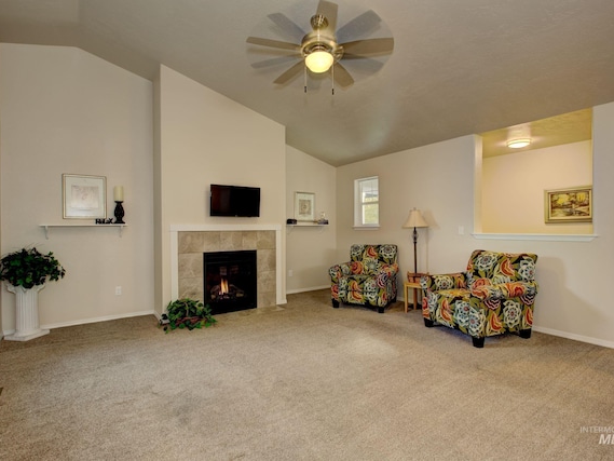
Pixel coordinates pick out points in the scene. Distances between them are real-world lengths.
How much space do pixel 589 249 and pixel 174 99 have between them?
5183 mm

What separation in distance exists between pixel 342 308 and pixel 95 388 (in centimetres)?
328

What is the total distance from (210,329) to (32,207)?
2634 mm

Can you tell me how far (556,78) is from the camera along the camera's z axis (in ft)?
10.1

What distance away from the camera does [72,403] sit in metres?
2.30

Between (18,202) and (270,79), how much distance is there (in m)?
3.37

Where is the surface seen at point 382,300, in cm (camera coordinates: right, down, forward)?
(107, 100, 467)

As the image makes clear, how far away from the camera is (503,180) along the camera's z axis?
5.70 metres

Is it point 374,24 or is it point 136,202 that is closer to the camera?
point 374,24

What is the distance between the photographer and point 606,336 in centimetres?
339

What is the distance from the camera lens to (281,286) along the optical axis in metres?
5.27

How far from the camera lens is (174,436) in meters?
1.94

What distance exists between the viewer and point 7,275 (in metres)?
3.42

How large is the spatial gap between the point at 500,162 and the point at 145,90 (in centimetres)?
582

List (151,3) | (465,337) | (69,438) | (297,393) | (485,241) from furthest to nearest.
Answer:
(485,241) > (465,337) > (151,3) > (297,393) > (69,438)

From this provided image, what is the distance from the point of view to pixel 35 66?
3976 mm

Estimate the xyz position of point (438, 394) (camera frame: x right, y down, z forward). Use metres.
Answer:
(0.96, 1.20, 2.40)

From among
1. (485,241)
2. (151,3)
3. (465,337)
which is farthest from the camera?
(485,241)

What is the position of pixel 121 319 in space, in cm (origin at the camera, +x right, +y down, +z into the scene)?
(-252, 120, 443)

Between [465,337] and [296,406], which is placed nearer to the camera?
[296,406]

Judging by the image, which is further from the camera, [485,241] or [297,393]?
[485,241]

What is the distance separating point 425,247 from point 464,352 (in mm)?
2132

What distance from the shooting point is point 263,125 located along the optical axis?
5069mm
